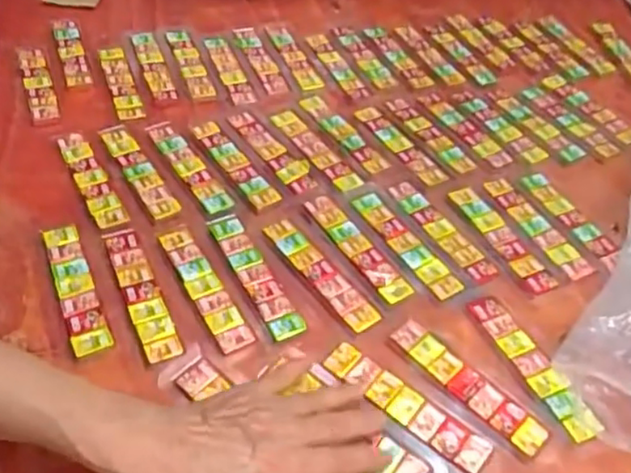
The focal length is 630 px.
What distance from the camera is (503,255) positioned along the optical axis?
539 mm

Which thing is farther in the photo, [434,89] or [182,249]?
[434,89]

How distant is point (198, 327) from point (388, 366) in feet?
0.451

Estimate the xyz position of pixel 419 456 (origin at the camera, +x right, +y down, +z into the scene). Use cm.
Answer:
(6.5, 14.0, 41.0)

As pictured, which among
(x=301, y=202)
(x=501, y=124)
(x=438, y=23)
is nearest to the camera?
(x=301, y=202)

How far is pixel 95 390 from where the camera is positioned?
0.350 metres

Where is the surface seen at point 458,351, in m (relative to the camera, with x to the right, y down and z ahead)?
(0.103, 0.083, 0.469)

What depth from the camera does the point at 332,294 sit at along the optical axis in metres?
0.483

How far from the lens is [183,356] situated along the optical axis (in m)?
0.429

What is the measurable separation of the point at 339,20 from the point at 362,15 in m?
0.029

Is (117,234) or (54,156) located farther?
(54,156)

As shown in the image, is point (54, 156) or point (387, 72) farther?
point (387, 72)

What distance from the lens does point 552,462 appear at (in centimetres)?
42.3

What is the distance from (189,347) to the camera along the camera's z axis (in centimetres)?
43.5

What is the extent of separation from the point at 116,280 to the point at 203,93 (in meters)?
0.247

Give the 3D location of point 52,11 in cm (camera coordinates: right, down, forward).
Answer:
(-30.3, -25.9, 70.0)

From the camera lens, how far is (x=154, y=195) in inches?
20.66

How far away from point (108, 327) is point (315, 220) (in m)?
0.191

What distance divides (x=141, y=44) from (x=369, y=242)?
34.5cm

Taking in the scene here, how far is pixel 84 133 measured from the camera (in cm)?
56.4

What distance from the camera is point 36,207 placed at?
0.508 meters

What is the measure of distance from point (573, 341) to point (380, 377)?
0.137 metres

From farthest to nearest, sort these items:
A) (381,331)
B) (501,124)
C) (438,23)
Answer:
(438,23) > (501,124) > (381,331)
